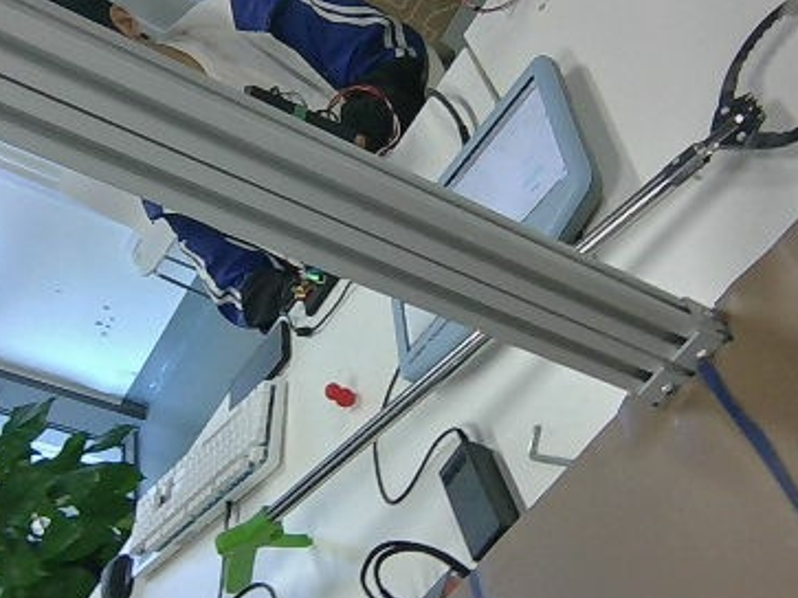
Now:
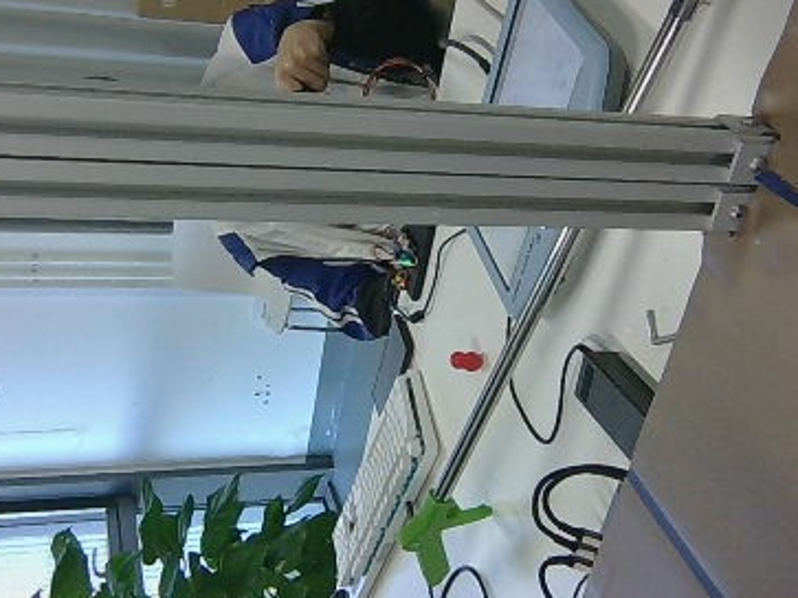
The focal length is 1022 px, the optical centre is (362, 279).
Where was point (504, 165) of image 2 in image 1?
[493, 277]
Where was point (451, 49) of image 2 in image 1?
[434, 100]
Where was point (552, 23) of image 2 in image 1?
[547, 127]
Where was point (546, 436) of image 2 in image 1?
[392, 496]
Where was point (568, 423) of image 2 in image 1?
[418, 492]
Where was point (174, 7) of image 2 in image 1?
out of view
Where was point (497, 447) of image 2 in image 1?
[341, 487]
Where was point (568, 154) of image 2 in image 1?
[551, 288]
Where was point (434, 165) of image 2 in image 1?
[433, 254]
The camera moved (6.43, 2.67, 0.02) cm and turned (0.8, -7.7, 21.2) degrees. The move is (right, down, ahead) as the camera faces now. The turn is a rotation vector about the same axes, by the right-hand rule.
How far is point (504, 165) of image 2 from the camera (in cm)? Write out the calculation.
Same point in image 1: (493, 277)
Lens distortion: small
Without the rotation = (493, 277) rotated by (-0.8, 7.7, -21.2) degrees = (625, 217)
Shift in x = 625 - 504 = 121 px
Pixels from centre = 625 - 362 = 263 px
Depth = (focal length · move right - pixels from centre · move ahead) / shift = (1022 · 6.43 - 263 · 0.02) / 121 = (6571.46 - 5.26) / 121 = 6566.2 / 121 = 54.3 cm
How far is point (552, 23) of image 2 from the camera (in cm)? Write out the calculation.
Same point in image 1: (547, 127)
Lens distortion: small
Without the rotation = (547, 127) rotated by (-0.8, 7.7, -21.2) degrees = (622, 53)
Shift in x = 622 - 552 = 70 px
Pixels from centre = 622 - 362 = 260 px
Depth = (focal length · move right - pixels from centre · move ahead) / shift = (1022 · 6.43 - 260 · 0.02) / 70 = (6571.46 - 5.2) / 70 = 6566.26 / 70 = 93.8 cm
